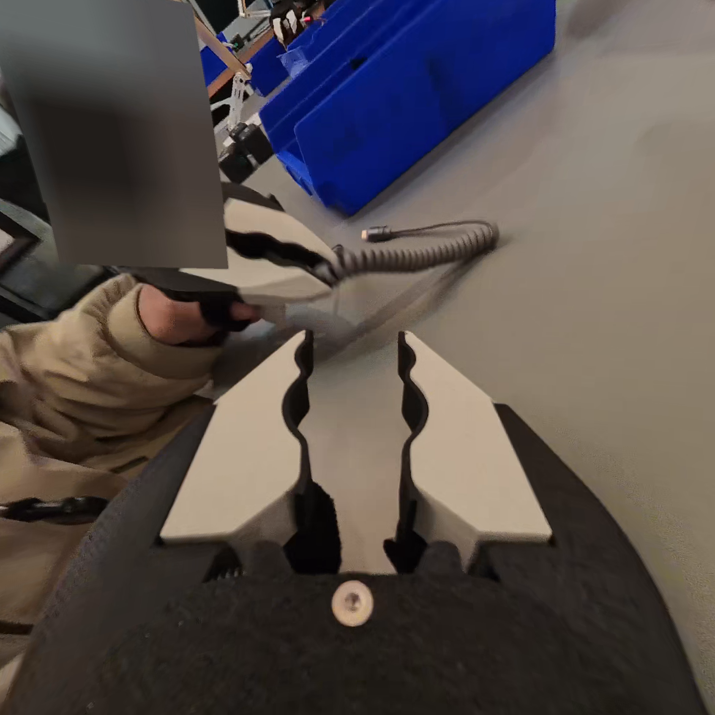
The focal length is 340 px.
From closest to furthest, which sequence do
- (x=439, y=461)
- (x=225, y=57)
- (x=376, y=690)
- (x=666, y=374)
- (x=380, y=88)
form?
(x=376, y=690)
(x=439, y=461)
(x=666, y=374)
(x=380, y=88)
(x=225, y=57)

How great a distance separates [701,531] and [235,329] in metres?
0.26

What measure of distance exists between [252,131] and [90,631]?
877 millimetres

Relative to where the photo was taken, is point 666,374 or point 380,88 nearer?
point 666,374

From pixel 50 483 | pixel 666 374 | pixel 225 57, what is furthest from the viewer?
pixel 225 57

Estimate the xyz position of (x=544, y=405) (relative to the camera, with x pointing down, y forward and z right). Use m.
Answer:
(0.023, 0.165, 0.091)

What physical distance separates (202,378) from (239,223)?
0.16m

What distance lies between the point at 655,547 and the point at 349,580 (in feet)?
0.43

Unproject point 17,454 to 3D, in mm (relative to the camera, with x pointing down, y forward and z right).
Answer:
(72, 252, -252)

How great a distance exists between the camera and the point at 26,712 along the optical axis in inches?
1.64

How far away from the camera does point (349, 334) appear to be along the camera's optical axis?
272 mm

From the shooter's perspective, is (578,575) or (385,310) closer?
(578,575)

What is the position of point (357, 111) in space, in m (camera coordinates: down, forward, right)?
(-0.224, 0.318, 0.001)

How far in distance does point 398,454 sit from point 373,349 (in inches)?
3.33

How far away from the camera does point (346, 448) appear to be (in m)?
0.21

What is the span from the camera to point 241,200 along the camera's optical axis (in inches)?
9.31

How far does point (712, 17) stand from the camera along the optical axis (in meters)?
0.26

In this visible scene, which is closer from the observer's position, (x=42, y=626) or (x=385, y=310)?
(x=42, y=626)

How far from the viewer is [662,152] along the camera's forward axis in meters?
0.21

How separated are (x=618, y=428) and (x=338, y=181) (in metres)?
0.32

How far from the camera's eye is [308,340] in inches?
5.01

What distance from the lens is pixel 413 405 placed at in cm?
10.3

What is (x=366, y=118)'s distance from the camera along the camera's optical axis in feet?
1.06
